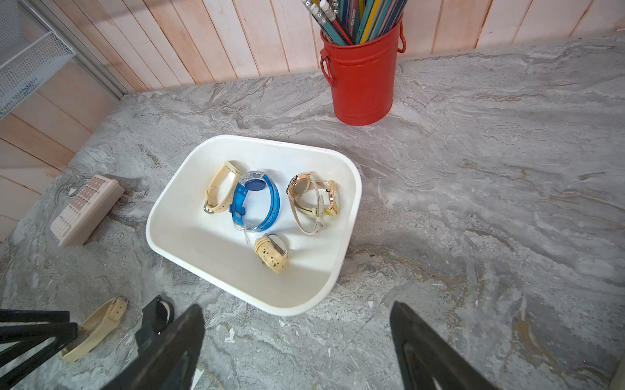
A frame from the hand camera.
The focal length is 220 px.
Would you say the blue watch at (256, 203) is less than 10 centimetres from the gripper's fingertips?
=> No
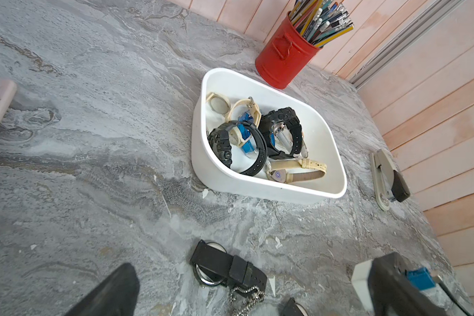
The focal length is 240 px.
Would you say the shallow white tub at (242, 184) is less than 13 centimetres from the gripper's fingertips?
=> No
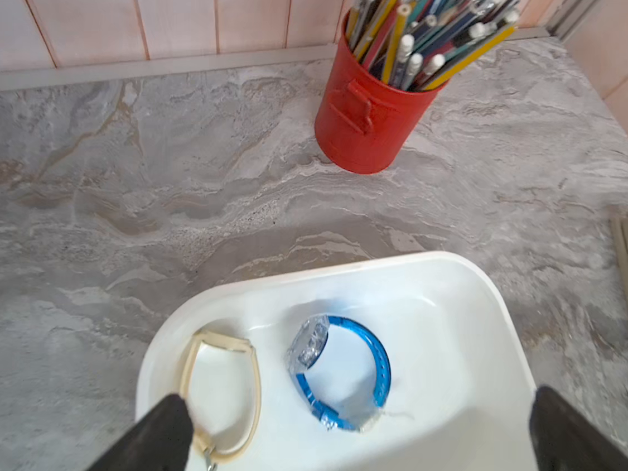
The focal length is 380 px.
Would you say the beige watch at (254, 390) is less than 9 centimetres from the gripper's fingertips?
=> No
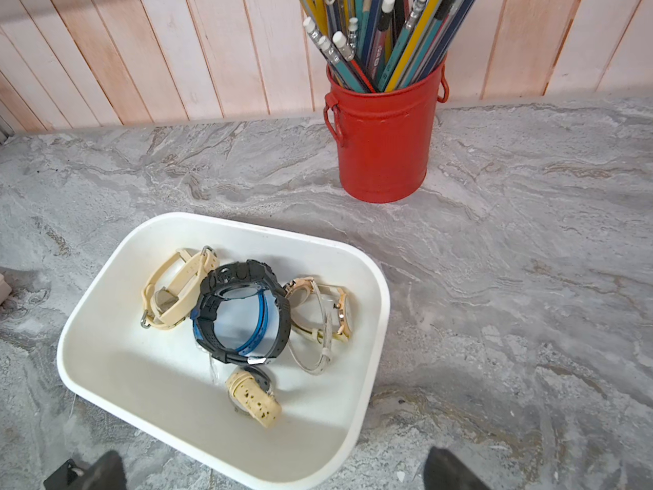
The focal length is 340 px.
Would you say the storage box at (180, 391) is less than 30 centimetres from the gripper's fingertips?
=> Yes
